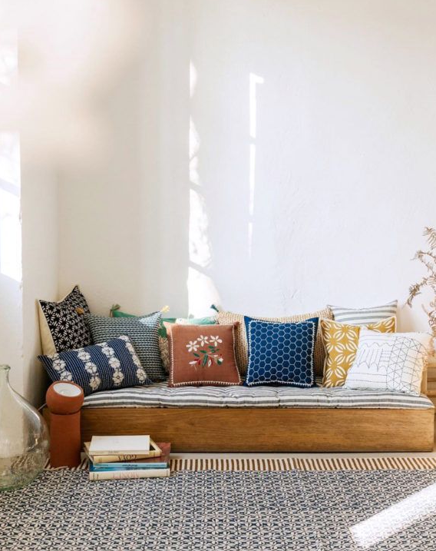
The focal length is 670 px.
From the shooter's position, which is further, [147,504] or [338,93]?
[338,93]

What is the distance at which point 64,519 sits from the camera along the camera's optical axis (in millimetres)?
3049

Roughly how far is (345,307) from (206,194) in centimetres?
131

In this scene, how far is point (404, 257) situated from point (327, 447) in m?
1.64

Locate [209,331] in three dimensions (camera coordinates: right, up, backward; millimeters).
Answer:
(-54, -374, -4460)

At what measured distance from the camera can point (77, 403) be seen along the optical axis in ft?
12.1

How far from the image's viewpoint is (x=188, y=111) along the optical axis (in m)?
4.82

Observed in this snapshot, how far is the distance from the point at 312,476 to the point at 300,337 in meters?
1.06

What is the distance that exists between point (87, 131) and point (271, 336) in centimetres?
197

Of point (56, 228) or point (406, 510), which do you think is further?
point (56, 228)

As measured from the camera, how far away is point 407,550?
2.82 m

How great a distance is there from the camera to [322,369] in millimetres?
4600

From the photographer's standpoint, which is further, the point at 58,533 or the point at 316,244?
the point at 316,244

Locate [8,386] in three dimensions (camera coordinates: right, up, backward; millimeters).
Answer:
(-1102, -583, -3527)

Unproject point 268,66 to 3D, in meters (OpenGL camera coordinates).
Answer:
(0.36, 1.50, -4.81)

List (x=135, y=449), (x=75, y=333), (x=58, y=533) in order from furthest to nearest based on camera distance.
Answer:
1. (x=75, y=333)
2. (x=135, y=449)
3. (x=58, y=533)

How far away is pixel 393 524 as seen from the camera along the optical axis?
305 cm

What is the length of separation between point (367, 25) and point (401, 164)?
3.33 ft

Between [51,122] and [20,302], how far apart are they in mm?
1403

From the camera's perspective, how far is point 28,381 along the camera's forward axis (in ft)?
13.3

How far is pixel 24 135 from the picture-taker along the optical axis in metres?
4.17

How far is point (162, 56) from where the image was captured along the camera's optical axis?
4.79 meters

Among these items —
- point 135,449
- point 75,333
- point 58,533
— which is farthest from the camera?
point 75,333
